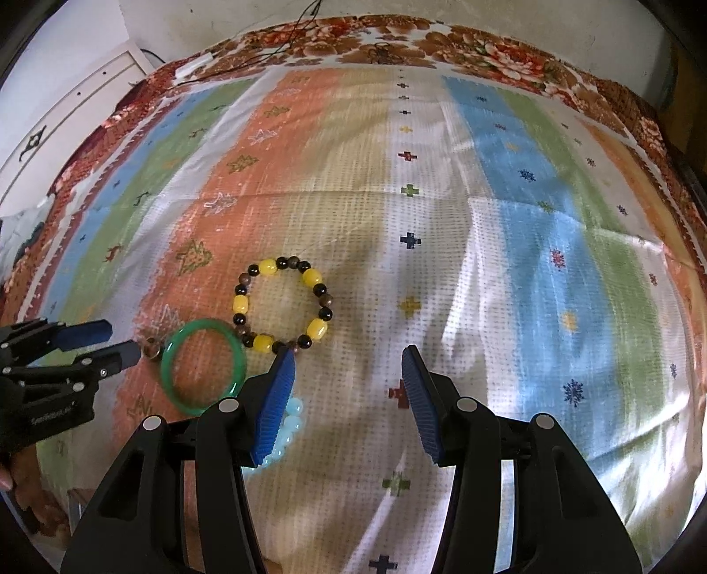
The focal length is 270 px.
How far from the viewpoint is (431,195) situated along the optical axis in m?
0.230

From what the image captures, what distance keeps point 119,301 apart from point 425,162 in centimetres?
34.5

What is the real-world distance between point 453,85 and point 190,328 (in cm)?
55.0

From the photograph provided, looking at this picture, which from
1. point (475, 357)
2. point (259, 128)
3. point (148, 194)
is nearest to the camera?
point (475, 357)

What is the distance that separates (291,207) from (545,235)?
0.779 ft

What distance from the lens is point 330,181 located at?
0.809ft

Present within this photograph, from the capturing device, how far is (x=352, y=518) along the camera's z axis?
0.380 feet

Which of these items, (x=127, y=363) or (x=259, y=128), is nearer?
(x=127, y=363)

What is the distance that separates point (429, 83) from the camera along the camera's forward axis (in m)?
0.373

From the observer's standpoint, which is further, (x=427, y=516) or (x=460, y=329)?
(x=460, y=329)

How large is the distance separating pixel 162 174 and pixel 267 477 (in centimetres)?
38.6

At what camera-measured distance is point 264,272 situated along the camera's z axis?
0.201m

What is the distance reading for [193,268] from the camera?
0.212m

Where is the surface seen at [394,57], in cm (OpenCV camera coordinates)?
(9.9, -54.3, 45.8)

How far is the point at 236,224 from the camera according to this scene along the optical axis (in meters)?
0.232

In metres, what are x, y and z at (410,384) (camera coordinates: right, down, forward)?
(0.023, 0.037, 0.099)

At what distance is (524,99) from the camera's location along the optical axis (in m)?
0.374
